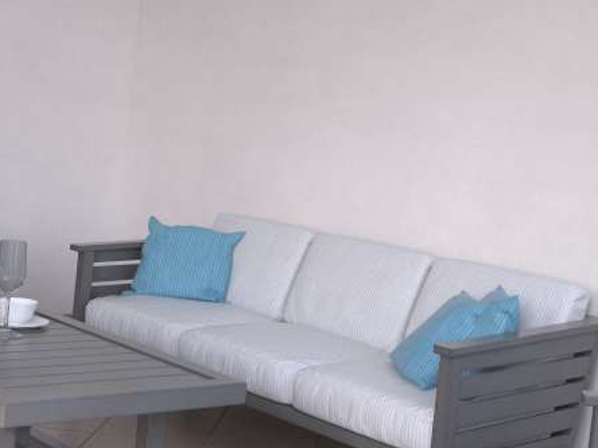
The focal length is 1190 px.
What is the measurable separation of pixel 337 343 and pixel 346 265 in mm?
410

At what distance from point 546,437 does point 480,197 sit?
3.34 ft

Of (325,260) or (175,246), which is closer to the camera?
(325,260)

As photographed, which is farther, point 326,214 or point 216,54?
point 216,54

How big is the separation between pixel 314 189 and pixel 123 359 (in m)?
1.87

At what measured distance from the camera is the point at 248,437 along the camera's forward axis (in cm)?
452

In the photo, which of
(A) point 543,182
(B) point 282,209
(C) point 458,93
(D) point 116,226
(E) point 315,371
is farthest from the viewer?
(D) point 116,226

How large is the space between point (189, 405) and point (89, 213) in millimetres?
3191

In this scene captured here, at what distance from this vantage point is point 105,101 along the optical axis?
619 cm

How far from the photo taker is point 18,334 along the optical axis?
12.0 feet

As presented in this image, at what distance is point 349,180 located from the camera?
499 centimetres

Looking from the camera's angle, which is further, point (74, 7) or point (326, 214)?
point (74, 7)

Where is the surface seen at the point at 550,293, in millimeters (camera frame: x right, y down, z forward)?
(833, 233, 3926)

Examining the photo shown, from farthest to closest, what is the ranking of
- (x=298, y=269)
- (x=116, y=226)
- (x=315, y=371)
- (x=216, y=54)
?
(x=116, y=226) > (x=216, y=54) > (x=298, y=269) > (x=315, y=371)

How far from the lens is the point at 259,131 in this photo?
5461 mm

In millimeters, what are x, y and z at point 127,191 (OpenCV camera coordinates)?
(-891, -170, 6287)

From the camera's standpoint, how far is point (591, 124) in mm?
4057

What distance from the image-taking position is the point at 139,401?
3068 mm

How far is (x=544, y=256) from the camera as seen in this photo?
4202 millimetres

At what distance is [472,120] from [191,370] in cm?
166

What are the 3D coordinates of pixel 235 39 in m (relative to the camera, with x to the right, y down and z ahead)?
(-0.30, -0.87, 5.62)

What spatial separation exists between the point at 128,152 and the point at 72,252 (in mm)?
591

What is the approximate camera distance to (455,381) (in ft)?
11.4
